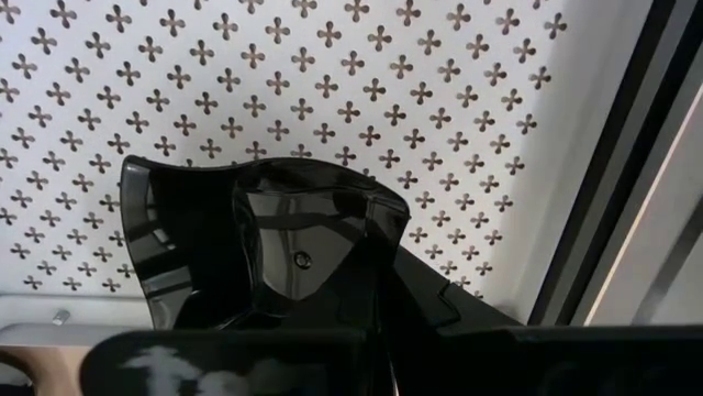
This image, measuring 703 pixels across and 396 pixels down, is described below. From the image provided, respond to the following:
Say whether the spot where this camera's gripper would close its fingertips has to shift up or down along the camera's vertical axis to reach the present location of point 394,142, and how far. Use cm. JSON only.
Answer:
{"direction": "up", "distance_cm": 3.8}

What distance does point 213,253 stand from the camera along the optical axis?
113mm

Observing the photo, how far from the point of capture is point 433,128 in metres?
0.127

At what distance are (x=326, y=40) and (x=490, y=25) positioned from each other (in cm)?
5.2

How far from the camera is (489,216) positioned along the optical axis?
0.469 feet

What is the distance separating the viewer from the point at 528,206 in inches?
5.55

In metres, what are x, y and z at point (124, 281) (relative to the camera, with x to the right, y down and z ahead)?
(-0.095, 0.035, 0.150)

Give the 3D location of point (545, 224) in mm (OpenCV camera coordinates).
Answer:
(80, 11, 144)

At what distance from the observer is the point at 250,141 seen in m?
0.126

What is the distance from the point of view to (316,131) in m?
0.126

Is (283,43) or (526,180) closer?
(283,43)

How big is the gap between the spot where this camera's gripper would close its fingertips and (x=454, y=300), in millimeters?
43

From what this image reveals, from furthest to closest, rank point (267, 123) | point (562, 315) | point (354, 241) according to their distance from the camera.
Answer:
1. point (562, 315)
2. point (267, 123)
3. point (354, 241)

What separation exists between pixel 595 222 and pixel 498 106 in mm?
58

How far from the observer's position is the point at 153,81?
11.6 centimetres

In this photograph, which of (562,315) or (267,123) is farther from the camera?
(562,315)

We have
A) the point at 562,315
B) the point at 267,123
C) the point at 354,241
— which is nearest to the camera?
the point at 354,241

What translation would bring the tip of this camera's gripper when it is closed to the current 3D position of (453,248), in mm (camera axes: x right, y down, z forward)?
(33, 2, 40)

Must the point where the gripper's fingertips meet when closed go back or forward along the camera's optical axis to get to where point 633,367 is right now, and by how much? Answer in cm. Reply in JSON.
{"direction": "back", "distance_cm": 7.2}

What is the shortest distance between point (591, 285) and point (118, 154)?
0.619 feet

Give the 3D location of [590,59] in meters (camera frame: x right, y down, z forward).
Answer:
(0.080, -0.046, 0.118)

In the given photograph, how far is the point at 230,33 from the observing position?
11.1 cm

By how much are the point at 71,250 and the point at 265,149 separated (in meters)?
0.091

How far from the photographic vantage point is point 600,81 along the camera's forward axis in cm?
11.9

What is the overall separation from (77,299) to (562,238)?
0.204 m

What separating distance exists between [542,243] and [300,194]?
0.350ft

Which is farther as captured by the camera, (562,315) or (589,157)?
(562,315)
